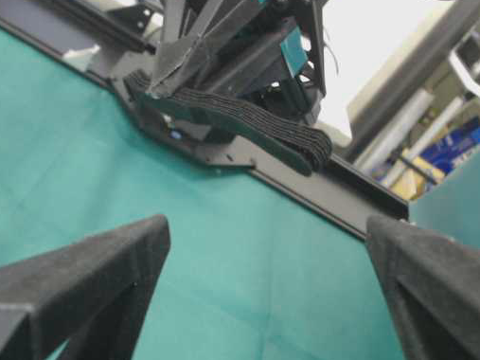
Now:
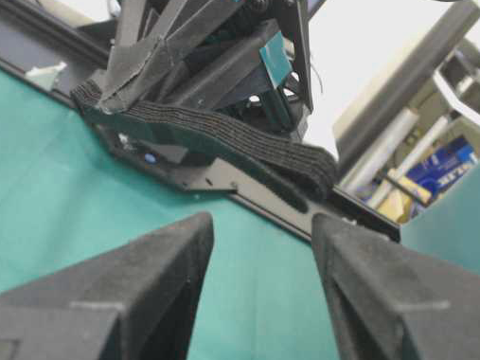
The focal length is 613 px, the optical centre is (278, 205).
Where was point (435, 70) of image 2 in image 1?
[451, 51]
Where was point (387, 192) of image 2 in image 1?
[401, 172]
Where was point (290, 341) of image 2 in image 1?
[302, 304]
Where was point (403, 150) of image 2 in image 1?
[418, 130]
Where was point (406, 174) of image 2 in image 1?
[420, 154]
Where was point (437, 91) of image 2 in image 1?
[453, 72]
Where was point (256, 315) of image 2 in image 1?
[271, 280]
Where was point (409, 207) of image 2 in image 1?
[422, 187]
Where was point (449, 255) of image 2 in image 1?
[453, 230]
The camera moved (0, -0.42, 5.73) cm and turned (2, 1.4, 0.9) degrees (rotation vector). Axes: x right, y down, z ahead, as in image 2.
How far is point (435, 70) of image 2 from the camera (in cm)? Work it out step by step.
Same point in image 1: (451, 51)
Lens distortion: small
Corrected for the turn = (451, 51) rotated by (-2, -1.4, -0.9) degrees = (431, 72)
Disparity in x = 431 - 435 = -4 px, too small to triangulate
Depth by eye: about 266.1 cm
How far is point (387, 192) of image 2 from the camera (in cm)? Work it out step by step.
Same point in image 1: (401, 172)
Lens distortion: small
Corrected for the turn = (401, 172) rotated by (-2, -1.4, -0.9) degrees = (385, 192)
Disparity in x = 385 - 387 = -2 px, too small to triangulate
Depth by eye: about 271.1 cm
